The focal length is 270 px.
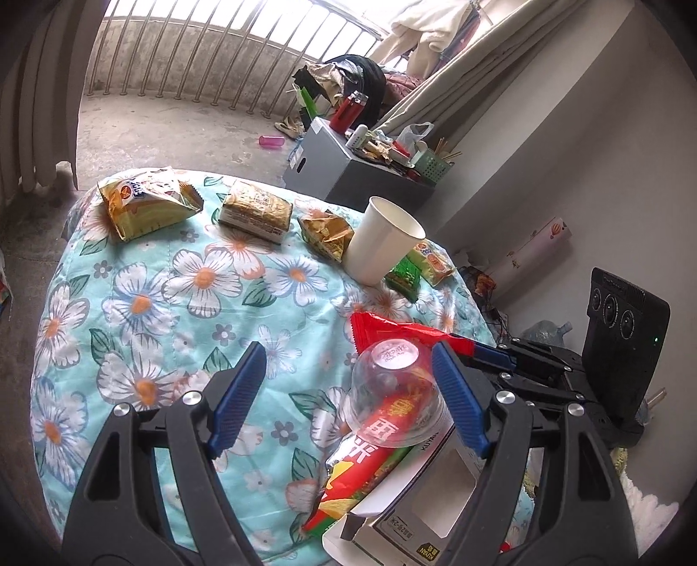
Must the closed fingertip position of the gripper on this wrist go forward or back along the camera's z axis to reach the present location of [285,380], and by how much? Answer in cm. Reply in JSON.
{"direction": "forward", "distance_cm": 5.7}

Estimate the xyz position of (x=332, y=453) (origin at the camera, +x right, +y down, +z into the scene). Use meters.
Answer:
(-0.013, 0.132, 0.169)

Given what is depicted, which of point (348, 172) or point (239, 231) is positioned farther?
point (348, 172)

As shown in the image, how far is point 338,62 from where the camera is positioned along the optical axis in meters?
1.15

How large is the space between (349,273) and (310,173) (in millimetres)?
845

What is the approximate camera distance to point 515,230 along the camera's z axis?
1538 millimetres

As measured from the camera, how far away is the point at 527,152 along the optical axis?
1034mm

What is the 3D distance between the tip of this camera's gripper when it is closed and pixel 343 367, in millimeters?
106

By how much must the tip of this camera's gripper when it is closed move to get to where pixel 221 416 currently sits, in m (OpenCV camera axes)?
(-0.040, 0.009, -0.063)

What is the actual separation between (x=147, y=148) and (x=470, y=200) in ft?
5.37

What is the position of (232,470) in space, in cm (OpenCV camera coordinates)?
(-7.6, 12.5, 12.7)

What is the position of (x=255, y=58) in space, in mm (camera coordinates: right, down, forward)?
(-674, -1552, 1335)

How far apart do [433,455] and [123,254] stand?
295mm

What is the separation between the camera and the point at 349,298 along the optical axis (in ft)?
0.92

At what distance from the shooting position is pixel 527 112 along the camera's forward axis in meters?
0.91

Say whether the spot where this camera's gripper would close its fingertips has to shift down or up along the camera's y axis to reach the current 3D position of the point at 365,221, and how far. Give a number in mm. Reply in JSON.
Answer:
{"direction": "up", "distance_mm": 94}

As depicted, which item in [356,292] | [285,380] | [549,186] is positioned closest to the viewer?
[285,380]

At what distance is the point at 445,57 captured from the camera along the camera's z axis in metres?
1.26

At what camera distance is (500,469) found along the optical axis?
44 mm

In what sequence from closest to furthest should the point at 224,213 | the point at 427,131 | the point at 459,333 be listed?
the point at 224,213, the point at 459,333, the point at 427,131

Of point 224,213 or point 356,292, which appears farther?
point 356,292

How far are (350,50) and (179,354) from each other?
2252 mm

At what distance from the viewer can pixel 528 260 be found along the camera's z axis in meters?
1.32

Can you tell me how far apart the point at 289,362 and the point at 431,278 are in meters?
0.28

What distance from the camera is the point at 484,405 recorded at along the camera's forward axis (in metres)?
0.07

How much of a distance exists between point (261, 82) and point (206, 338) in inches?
82.77

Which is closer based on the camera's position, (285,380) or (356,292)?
(285,380)
